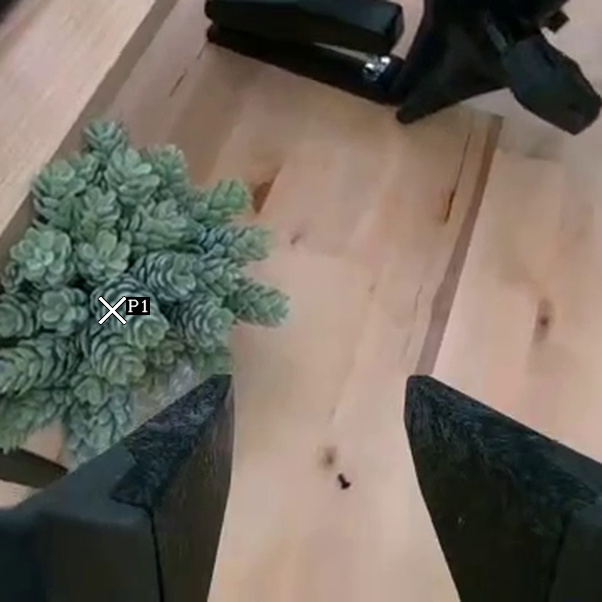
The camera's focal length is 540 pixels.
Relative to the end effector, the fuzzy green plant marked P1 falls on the left.
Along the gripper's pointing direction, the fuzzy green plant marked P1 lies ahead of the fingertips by 7.5 centimetres.
